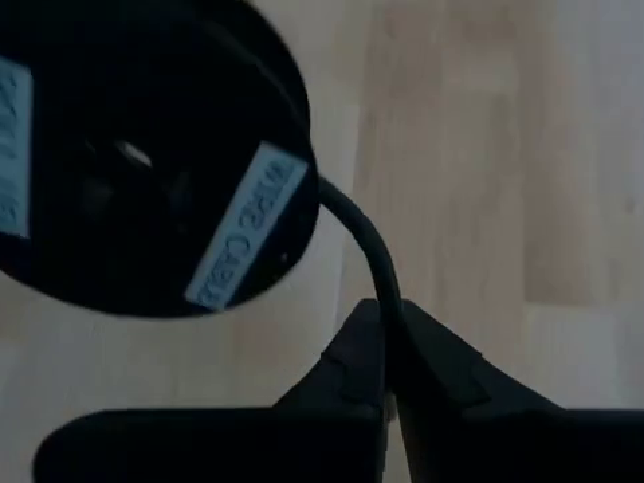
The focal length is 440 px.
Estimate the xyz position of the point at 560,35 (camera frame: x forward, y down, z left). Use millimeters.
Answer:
(249, -122, -141)

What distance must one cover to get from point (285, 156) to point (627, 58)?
0.883 feet

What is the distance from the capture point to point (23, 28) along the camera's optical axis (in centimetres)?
6.2

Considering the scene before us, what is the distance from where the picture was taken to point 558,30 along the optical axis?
250 millimetres

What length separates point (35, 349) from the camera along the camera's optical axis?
16.9 cm

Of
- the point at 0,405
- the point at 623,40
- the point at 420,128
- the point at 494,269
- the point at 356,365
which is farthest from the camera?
the point at 623,40

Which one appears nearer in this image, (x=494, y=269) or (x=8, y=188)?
(x=8, y=188)

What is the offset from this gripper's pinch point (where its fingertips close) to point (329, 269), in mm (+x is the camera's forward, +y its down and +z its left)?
(82, -7, 13)

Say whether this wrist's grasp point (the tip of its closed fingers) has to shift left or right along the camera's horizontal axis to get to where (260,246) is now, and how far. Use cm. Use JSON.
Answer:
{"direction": "left", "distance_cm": 2.8}

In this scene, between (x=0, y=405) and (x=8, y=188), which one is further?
(x=0, y=405)

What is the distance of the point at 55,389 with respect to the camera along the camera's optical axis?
164mm

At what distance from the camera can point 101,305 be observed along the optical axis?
0.292 ft

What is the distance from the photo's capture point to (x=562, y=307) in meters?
0.187

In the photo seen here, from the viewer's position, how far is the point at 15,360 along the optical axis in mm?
167

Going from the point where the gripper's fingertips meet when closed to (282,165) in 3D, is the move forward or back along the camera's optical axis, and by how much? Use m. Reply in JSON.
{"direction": "back", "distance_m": 0.033}

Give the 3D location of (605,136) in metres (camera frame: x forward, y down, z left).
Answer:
(0.224, -0.057, -0.153)

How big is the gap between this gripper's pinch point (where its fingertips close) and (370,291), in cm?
7.9

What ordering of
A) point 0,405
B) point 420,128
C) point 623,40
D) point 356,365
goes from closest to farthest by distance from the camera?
point 356,365, point 0,405, point 420,128, point 623,40

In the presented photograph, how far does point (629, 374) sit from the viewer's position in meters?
0.176

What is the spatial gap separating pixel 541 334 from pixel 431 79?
0.142m

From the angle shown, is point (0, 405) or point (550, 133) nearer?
point (0, 405)

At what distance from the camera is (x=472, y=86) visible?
0.233 m

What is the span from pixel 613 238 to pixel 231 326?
0.183m

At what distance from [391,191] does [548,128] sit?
3.79 inches

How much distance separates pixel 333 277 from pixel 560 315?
0.102m

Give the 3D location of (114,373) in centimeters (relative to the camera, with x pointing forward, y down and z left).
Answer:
(16.8, 5.0, 7.8)

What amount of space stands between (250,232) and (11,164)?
0.130 ft
